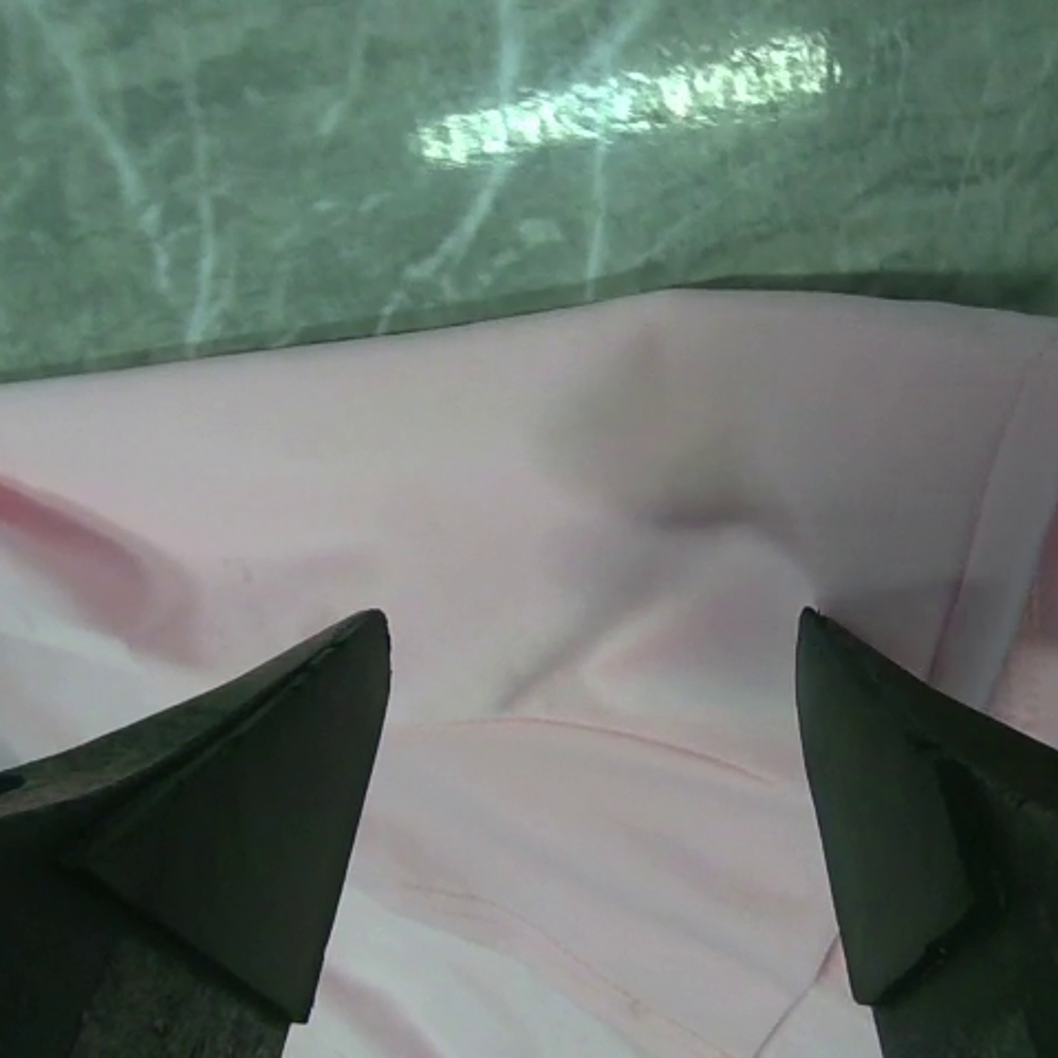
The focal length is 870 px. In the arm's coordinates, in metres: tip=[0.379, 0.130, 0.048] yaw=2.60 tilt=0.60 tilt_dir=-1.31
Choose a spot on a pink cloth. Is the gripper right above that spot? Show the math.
Pink cloth: pixel (594, 505)
Spot straight below the gripper: (668, 548)
Gap right in the image ~ -0.016 m
Gap up in the image ~ 0.007 m
Image right, in the arm's axes = (cos(yaw), sin(yaw)) = (cos(2.60), sin(2.60)) = (-0.857, 0.516)
Image up, in the arm's axes = (-sin(yaw), cos(yaw)) = (-0.516, -0.857)
Move = gap right * image right + gap up * image up = -0.016 * (-0.857, 0.516) + 0.007 * (-0.516, -0.857) = (0.010, -0.014) m
Goal = tip + move = (0.379, 0.130) + (0.010, -0.014) = (0.389, 0.116) m
Length of the move = sqrt(0.010**2 + (-0.014)**2) = 0.017 m
Lined up (within 0.02 m)? 0.017 < 0.02, so yes
